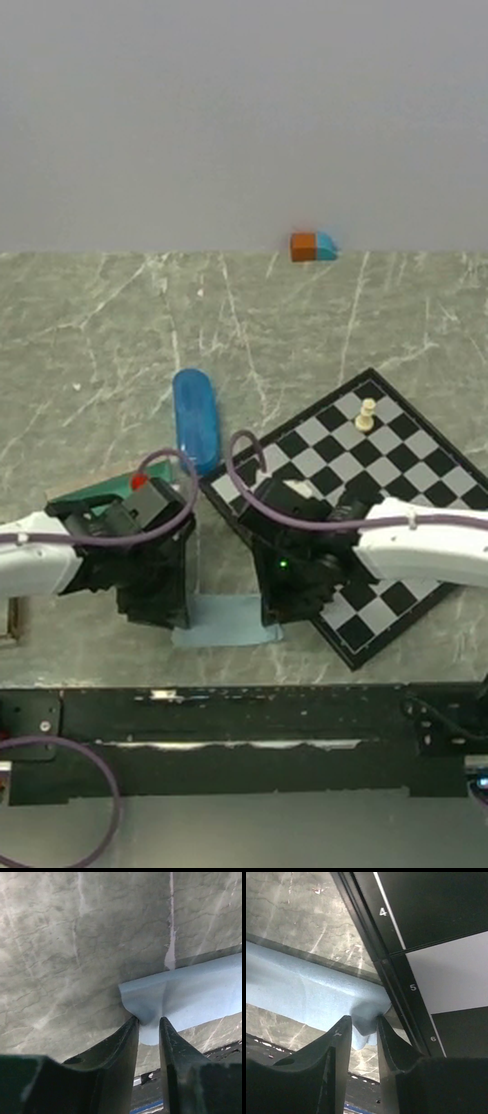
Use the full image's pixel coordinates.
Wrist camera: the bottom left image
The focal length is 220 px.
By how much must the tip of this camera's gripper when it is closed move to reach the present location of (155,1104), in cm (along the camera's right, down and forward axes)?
(1.9, 10.5, 8.9)

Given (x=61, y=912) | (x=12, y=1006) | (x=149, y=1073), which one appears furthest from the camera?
(x=149, y=1073)

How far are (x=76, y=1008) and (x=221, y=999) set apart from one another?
100mm

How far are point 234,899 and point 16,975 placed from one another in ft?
0.390

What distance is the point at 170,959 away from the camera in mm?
126

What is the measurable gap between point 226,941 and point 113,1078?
10.6 cm

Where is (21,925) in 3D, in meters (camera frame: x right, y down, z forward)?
(-0.042, -0.029, 0.100)

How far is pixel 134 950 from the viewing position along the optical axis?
0.118 metres

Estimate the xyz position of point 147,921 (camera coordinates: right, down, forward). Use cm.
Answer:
(1.3, -3.6, 10.9)

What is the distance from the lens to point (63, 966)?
11.6 centimetres

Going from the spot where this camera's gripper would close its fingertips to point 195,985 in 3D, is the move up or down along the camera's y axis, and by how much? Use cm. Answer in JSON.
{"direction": "up", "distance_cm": 2.3}

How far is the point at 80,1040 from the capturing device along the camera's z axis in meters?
0.153

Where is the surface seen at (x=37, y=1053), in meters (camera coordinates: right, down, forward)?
(-0.053, 0.039, 0.151)

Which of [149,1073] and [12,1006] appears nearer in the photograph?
[12,1006]

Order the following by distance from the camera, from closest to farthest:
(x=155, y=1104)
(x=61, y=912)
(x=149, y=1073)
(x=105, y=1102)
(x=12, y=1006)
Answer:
(x=105, y=1102), (x=61, y=912), (x=12, y=1006), (x=149, y=1073), (x=155, y=1104)

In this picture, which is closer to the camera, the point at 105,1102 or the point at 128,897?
the point at 105,1102

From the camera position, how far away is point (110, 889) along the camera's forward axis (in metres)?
0.097

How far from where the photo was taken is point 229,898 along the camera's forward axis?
4.27 inches

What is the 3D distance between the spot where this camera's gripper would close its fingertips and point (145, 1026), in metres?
0.006

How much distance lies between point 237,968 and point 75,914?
102mm

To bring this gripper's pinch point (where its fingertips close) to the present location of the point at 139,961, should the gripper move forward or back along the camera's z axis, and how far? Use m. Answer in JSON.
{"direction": "back", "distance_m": 0.026}

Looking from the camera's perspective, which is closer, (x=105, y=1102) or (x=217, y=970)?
(x=105, y=1102)

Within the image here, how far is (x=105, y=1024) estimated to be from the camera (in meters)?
0.148

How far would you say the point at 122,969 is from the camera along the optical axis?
0.124 metres

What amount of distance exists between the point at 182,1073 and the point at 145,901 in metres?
0.086

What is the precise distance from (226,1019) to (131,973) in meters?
0.104
